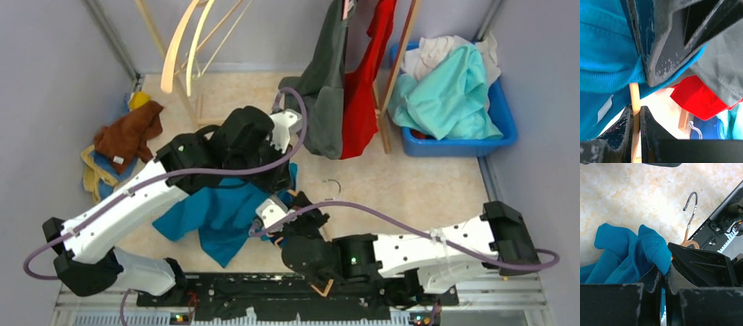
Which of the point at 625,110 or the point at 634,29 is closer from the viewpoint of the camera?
the point at 634,29

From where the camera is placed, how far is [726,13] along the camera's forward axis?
0.289 ft

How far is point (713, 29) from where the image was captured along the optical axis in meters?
0.10

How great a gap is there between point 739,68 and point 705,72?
3.8cm

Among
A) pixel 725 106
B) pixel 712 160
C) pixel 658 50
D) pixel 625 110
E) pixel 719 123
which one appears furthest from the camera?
pixel 719 123

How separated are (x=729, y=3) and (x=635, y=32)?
0.147 ft

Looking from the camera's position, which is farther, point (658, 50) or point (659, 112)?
point (659, 112)

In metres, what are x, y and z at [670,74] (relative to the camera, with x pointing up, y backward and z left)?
(0.005, -0.111, -0.006)

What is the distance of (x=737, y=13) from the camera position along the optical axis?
3.41 inches

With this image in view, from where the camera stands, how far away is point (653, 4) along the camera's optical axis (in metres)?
0.05

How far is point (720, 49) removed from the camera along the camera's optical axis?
9.58 inches

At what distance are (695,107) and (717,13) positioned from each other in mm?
241

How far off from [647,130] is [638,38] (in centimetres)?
4.8

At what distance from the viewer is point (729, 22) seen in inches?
3.55

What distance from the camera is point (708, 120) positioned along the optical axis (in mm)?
540

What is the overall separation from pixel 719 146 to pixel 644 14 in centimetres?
4.7

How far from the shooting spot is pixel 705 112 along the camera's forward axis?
1.018ft

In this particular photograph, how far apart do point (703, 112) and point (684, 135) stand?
10.85 inches

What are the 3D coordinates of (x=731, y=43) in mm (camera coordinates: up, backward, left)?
(49, -238, -91)

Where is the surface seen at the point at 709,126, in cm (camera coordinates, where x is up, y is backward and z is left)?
(-13.2, -52.3, -13.9)

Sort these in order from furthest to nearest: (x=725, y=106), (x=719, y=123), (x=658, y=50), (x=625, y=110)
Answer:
(x=719, y=123) → (x=725, y=106) → (x=625, y=110) → (x=658, y=50)

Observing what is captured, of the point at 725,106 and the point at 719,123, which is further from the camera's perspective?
the point at 719,123

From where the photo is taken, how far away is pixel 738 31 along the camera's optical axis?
0.24 m
